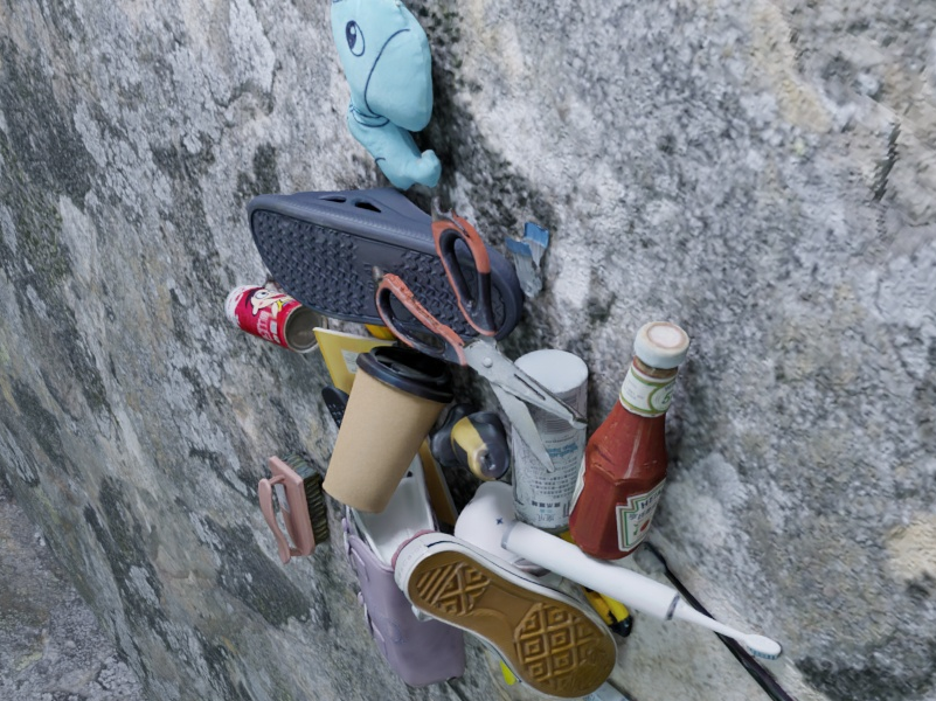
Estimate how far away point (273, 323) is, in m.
1.125
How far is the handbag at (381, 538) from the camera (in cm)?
105.1
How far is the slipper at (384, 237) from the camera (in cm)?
90.3
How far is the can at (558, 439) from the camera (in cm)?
84.3
